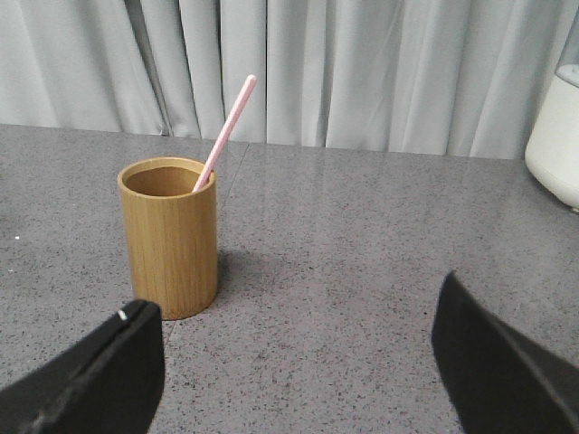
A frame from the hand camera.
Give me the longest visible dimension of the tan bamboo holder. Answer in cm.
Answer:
15.1
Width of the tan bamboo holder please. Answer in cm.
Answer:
7.6
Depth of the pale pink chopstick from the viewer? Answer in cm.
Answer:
37.6
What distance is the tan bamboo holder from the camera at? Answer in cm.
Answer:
36.6
